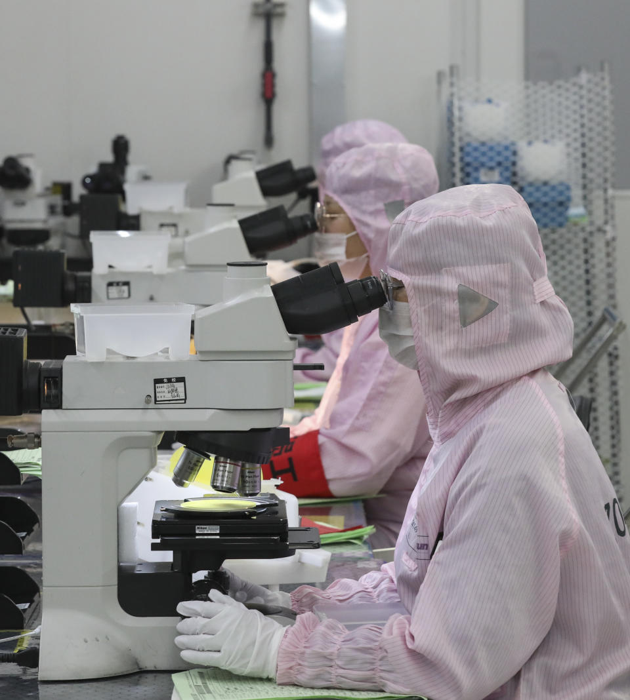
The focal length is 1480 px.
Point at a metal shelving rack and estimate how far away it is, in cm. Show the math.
Location: (567, 214)
Edges: (512, 81), (627, 497)
Apparent size = √((627 − 512)² + (497 − 81)²) = 432 px
True size ≈ 126.6 cm
Distance = focal length × true size ÷ apparent size = 1480 × 126.6 ÷ 432 = 433.7 cm
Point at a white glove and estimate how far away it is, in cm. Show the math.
Location: (228, 636)
Edges: (178, 611), (276, 655)
Apparent size = √((276 − 178)² + (655 − 611)²) = 107 px
True size ≈ 12.7 cm
Distance = focal length × true size ÷ apparent size = 1480 × 12.7 ÷ 107 = 175.7 cm
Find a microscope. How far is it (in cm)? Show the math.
Location: (156, 261)
Edges: (16, 289), (316, 228)
Apparent size = √((316 − 16)² + (289 − 228)²) = 306 px
True size ≈ 59.0 cm
Distance = focal length × true size ÷ apparent size = 1480 × 59.0 ÷ 306 = 285.4 cm
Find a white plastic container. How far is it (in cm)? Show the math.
Location: (132, 330)
Edges: (74, 330), (189, 330)
Apparent size = 189 − 74 = 115 px
True size ≈ 14.2 cm
Distance = focal length × true size ÷ apparent size = 1480 × 14.2 ÷ 115 = 182.7 cm
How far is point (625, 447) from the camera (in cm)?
432.0
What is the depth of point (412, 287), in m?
1.814
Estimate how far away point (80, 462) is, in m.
1.813
